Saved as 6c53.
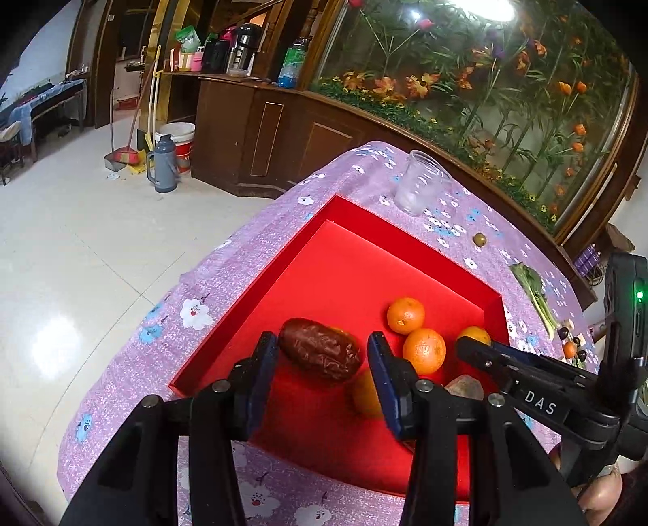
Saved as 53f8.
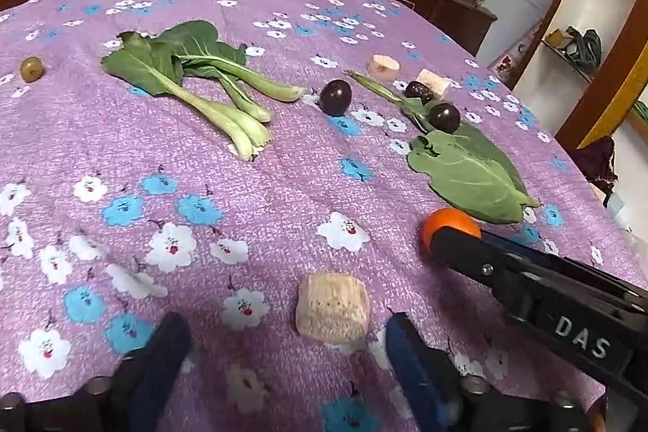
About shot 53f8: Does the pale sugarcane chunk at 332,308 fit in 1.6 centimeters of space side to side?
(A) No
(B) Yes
(A)
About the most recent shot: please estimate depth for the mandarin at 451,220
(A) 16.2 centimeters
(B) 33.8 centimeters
(A)
